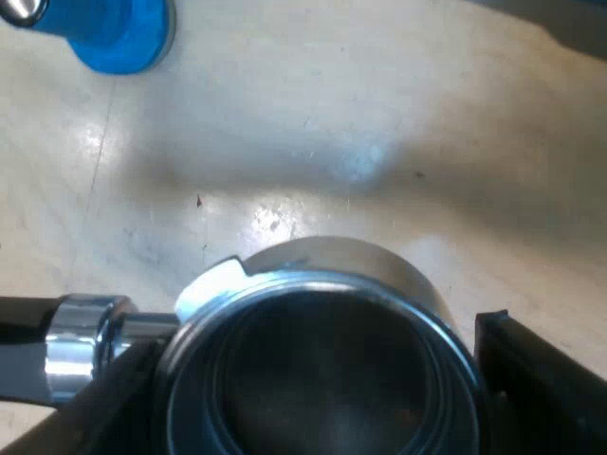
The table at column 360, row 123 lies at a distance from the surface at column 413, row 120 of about 2.2 centimetres.
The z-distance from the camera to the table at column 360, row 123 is 24.3 centimetres.
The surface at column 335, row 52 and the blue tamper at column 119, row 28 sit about 8.6 centimetres from each other.
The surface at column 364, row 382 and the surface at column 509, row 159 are 14.3 centimetres apart.
